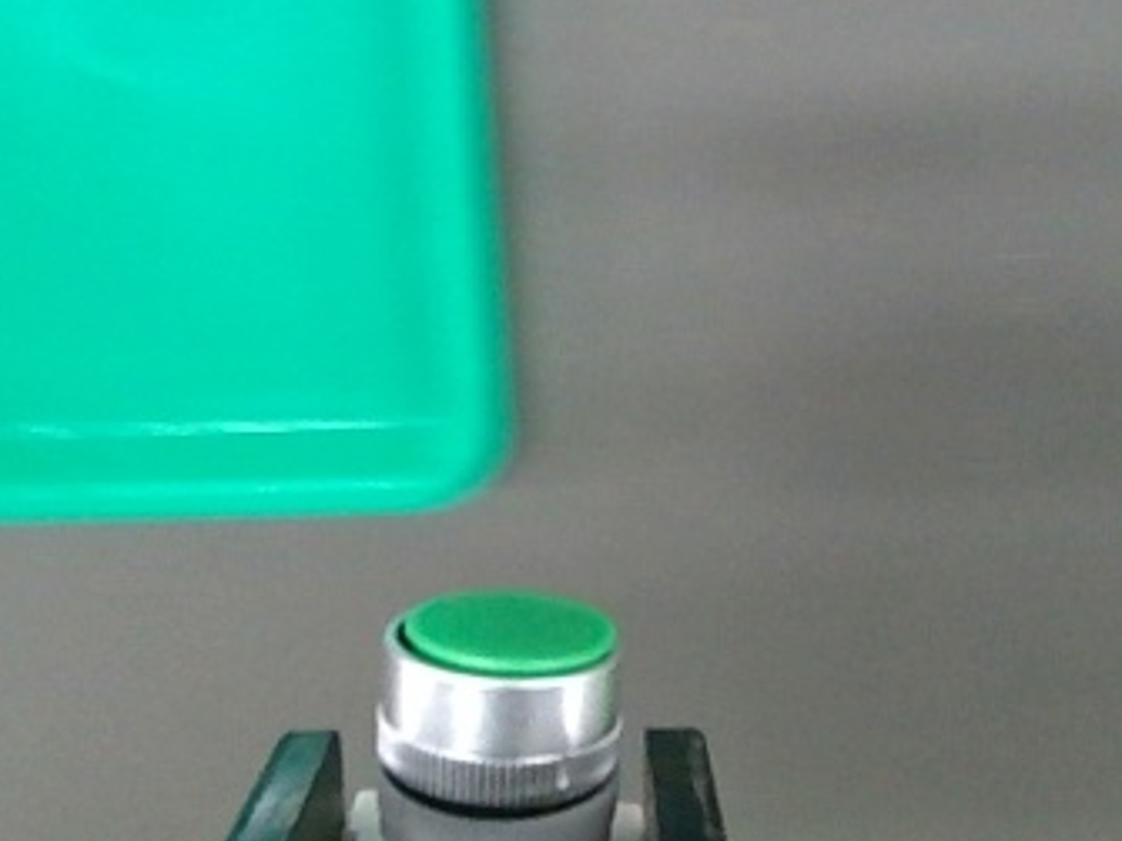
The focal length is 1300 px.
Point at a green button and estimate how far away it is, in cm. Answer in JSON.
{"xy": [494, 631], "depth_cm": 15.1}
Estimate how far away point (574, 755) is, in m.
0.143
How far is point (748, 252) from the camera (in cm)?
47.8
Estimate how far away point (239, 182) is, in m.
0.469
